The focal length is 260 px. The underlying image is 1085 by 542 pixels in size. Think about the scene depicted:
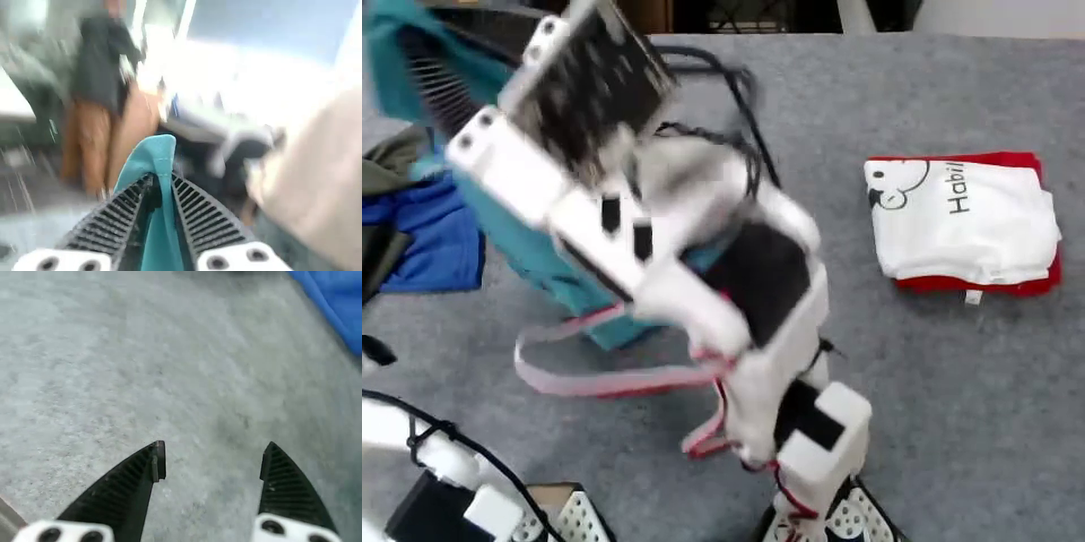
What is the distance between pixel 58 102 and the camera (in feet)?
7.29

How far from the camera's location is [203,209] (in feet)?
0.32

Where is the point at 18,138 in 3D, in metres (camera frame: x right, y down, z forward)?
(-1.292, 0.051, 2.091)

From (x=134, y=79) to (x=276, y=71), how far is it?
126.3 centimetres

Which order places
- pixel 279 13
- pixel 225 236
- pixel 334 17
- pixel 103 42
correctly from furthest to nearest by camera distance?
pixel 279 13 > pixel 334 17 > pixel 103 42 > pixel 225 236

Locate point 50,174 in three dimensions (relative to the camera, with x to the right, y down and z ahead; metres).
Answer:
(-0.942, 0.310, 1.910)

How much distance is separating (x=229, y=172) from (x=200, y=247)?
72.28 inches

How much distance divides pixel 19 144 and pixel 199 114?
148.2cm

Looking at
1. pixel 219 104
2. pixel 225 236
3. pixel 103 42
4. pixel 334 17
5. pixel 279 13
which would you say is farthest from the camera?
pixel 219 104

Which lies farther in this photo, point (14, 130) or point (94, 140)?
point (14, 130)

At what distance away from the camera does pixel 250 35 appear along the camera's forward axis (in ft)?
7.78

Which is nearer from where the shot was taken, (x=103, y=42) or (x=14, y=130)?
(x=103, y=42)

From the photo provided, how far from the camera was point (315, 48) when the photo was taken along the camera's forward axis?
6.730 feet

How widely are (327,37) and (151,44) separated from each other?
5.153 feet

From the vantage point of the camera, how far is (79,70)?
1.63 m

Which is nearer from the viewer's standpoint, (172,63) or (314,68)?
(314,68)

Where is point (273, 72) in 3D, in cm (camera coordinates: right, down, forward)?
(83.8, -53.1, 226.5)

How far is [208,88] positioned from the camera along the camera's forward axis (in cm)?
262.6

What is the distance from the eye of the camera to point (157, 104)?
1.92 metres

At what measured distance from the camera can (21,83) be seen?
6.848 feet

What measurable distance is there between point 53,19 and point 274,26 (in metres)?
1.87

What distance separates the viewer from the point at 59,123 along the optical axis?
224.9 cm

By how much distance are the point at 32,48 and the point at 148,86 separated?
105.3 cm
